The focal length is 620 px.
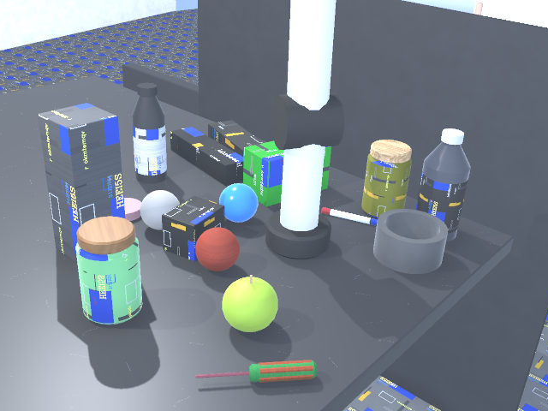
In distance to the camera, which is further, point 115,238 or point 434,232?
point 434,232

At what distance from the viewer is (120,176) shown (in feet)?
2.600

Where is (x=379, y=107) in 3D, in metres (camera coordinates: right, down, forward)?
(0.246, -0.229, 1.425)

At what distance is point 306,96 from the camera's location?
0.752 metres

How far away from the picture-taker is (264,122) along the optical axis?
1693mm

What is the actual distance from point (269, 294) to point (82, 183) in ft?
0.877

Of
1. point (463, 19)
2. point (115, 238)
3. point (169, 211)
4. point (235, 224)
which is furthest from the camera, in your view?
point (463, 19)

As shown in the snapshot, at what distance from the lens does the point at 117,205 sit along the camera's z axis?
80.5cm

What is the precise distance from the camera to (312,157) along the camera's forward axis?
789 mm

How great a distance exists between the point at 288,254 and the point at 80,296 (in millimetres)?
270

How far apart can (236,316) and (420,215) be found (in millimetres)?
337

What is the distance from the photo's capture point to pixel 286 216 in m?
0.836

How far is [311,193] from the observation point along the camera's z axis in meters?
0.814

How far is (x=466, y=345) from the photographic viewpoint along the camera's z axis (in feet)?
4.845

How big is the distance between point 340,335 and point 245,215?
26.5 centimetres

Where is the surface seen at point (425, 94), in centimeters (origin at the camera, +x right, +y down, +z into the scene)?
(33.3, -24.3, 133.4)

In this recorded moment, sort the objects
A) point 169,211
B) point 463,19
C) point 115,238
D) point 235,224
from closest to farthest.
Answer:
point 115,238 → point 169,211 → point 235,224 → point 463,19

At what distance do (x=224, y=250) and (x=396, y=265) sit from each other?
0.760ft

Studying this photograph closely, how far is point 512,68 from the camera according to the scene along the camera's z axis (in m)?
1.188

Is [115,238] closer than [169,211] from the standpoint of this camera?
Yes

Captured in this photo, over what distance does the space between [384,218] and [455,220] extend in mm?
114

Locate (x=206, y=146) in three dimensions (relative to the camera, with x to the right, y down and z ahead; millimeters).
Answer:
(-117, -102, 1078)

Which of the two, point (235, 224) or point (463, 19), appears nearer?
point (235, 224)
